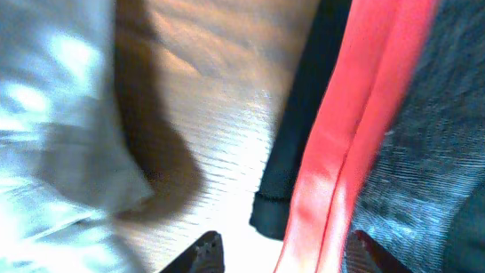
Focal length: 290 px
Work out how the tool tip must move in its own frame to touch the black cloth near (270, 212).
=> Left 0.7 cm, down 2.5 cm, forward 4.6 cm
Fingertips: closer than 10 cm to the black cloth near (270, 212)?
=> Yep
